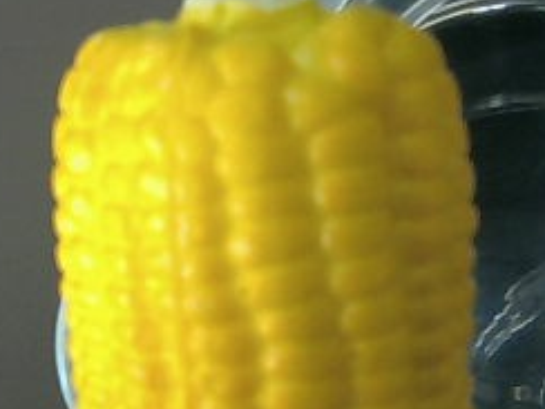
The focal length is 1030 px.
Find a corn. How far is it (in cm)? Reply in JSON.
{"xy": [262, 179], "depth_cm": 10.9}
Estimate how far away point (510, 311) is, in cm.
35.4
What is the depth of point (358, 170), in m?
0.110
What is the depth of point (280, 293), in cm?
11.1
